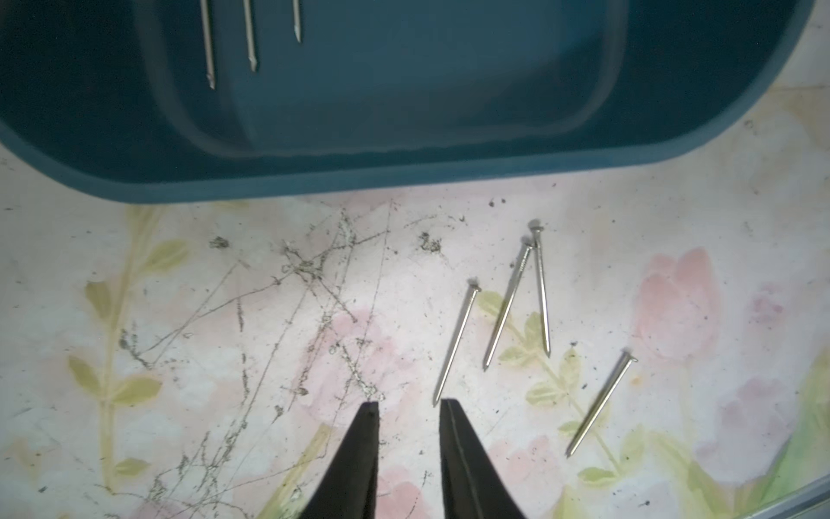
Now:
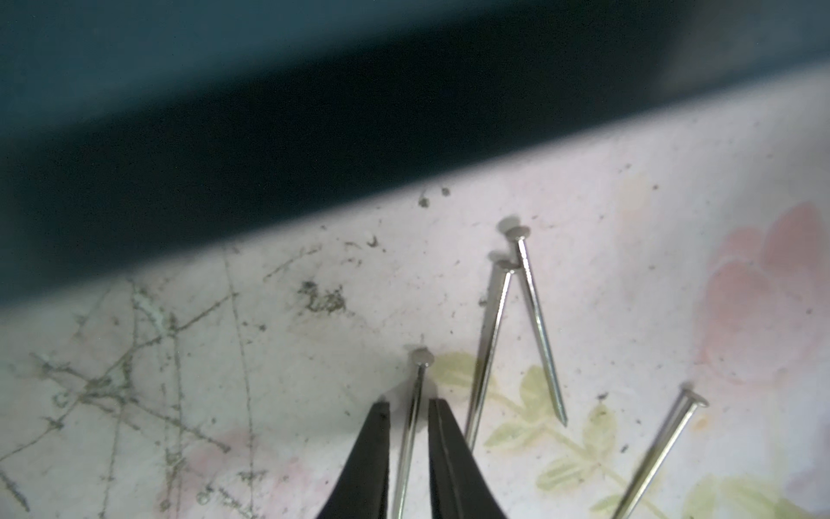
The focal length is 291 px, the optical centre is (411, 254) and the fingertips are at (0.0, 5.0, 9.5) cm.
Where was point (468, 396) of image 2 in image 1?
[494, 322]
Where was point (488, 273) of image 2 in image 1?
[518, 249]
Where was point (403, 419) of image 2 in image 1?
[456, 328]
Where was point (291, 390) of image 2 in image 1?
[399, 292]
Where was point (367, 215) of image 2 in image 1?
[462, 204]
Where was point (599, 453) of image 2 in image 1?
[568, 385]
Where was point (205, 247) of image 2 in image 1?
[381, 203]
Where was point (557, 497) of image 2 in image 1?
[538, 412]
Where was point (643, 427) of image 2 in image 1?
[597, 373]
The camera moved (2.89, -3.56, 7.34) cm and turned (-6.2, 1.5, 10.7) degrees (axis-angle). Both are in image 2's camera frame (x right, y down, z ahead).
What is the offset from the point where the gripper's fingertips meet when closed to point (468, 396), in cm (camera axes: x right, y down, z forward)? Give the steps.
Same point in image 1: (494, 322)
Lens distortion: small
With the camera's turn undone = (494, 322) rotated by (6.2, -1.5, -10.7) degrees = (493, 274)
Parallax in y = 274 − 396 = -122 px
Pixels from centre = 274 − 254 = 20 px
Depth = (focal length × move down − pixels from centre × move ahead) / parallax = (291 × (-3.56) − 20 × 7.34) / (-122) = (-1035.96 − 146.8) / (-122) = -1182.76 / (-122) = 9.7 cm
Right of the camera ≈ 1.9 cm
Down from the camera ≈ 4.5 cm
From the fingertips = (right, down, depth) − fingertips = (1.9, 4.5, 9.7) − (0.0, 5.0, 9.5) = (1.9, -0.5, 0.2) cm
Between the fingers? yes
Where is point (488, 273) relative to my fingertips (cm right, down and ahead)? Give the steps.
Same point in image 1: (518, 249)
Lens distortion: small
With the camera's turn undone = (518, 249) rotated by (6.2, -1.5, -10.7) degrees = (505, 198)
Parallax in y = 198 − 273 = -75 px
Pixels from centre = 198 − 254 = -56 px
Depth = (focal length × move down − pixels from centre × move ahead) / parallax = (291 × (-3.56) − (-56) × 7.34) / (-75) = (-1035.96 − (-411.04)) / (-75) = -624.92 / (-75) = 8.3 cm
Right of the camera = (x − centre x) × depth / focal length = (488 − 411) × 8.3 / 291 = 2.2 cm
Down from the camera = (y − centre y) × depth / focal length = (273 − 254) × 8.3 / 291 = 0.5 cm
From the fingertips = (right, down, depth) − fingertips = (2.2, 0.5, 8.3) − (0.0, 5.0, 9.5) = (2.2, -4.5, -1.2) cm
Between the fingers? no
